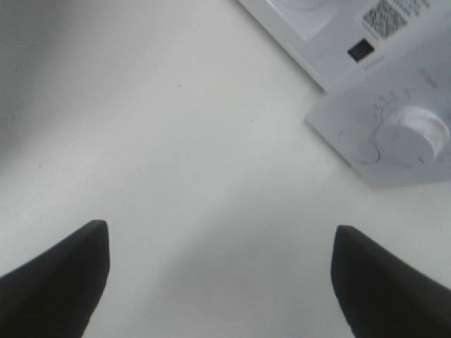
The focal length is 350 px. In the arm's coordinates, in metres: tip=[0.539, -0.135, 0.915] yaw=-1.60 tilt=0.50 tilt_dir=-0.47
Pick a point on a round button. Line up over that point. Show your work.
Round button: pixel (412, 135)
Spot straight below the gripper: (172, 212)
Gap right in the image: about 0.127 m
Gap up in the image: about 0.051 m
Image right, in the arm's axes = (cos(yaw), sin(yaw)) = (cos(-1.60), sin(-1.60)) = (-0.029, -1.000)
Image up, in the arm's axes = (-sin(yaw), cos(yaw)) = (1.000, -0.029)
Move = gap right * image right + gap up * image up = 0.127 * (-0.029, -1.000) + 0.051 * (1.000, -0.029) = (0.047, -0.128) m
Target = tip + move = (0.539, -0.135) + (0.047, -0.128) = (0.586, -0.263) m
Distance to move = sqrt(0.047^2 + (-0.128)^2) = 0.136 m
Lined up already (within 0.02 m)? 0.136 >= 0.02, so no
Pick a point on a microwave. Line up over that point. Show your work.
Microwave: pixel (376, 54)
Spot straight below the gripper: (172, 212)
Gap right in the image: about 0.106 m
Gap up in the image: about 0.099 m
Image right, in the arm's axes = (cos(yaw), sin(yaw)) = (cos(-1.60), sin(-1.60)) = (-0.029, -1.000)
Image up, in the arm's axes = (-sin(yaw), cos(yaw)) = (1.000, -0.029)
Move = gap right * image right + gap up * image up = 0.106 * (-0.029, -1.000) + 0.099 * (1.000, -0.029) = (0.096, -0.109) m
Target = tip + move = (0.539, -0.135) + (0.096, -0.109) = (0.635, -0.244) m
Distance to move = sqrt(0.096^2 + (-0.109)^2) = 0.145 m
Lined up already (within 0.02 m)? 0.145 >= 0.02, so no
